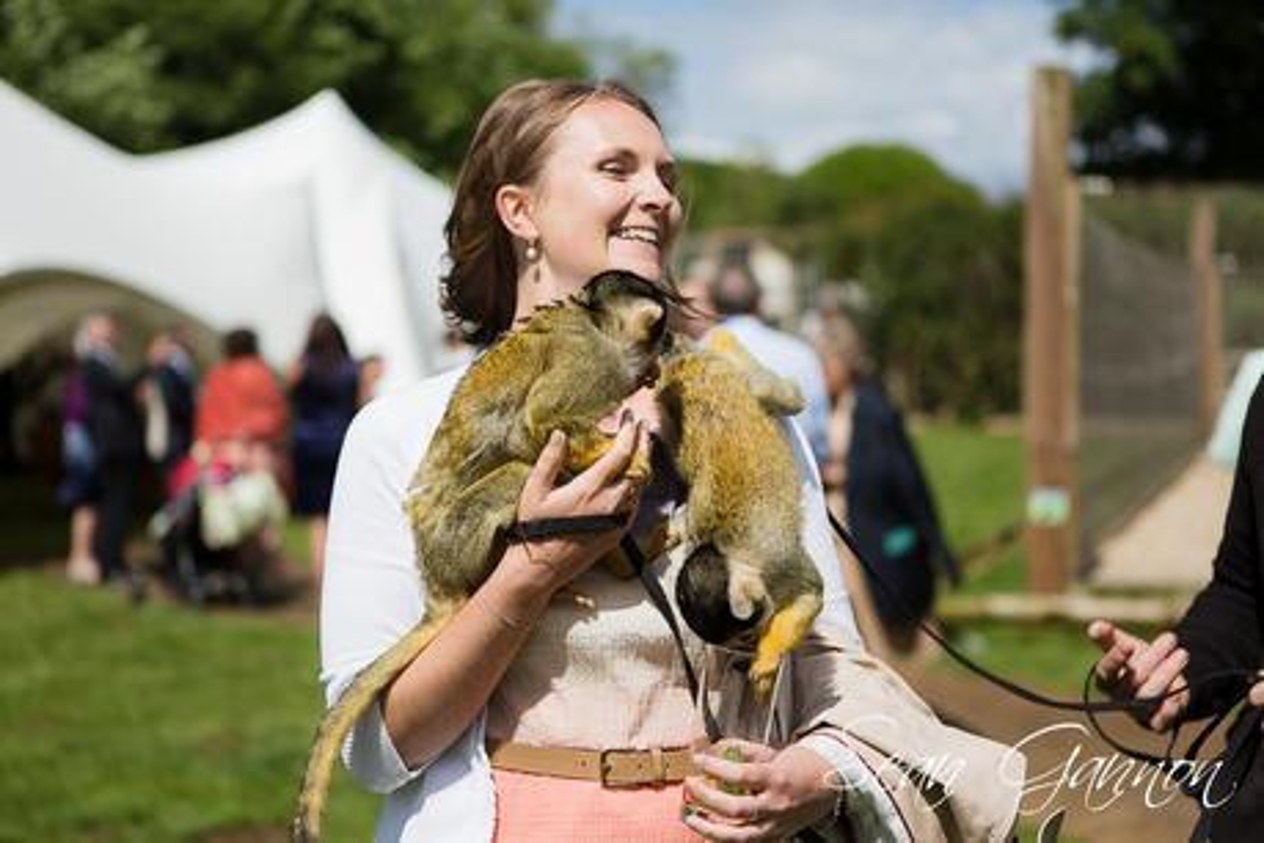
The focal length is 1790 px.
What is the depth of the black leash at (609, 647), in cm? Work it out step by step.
Edge pixels: (489, 711), (703, 711)
Real size ≈ 28.2 cm
Apparent size = 703 - 489 = 214 px
Depth = focal length × real size / apparent size = 1790 × 28.2 / 214 = 235.9 cm
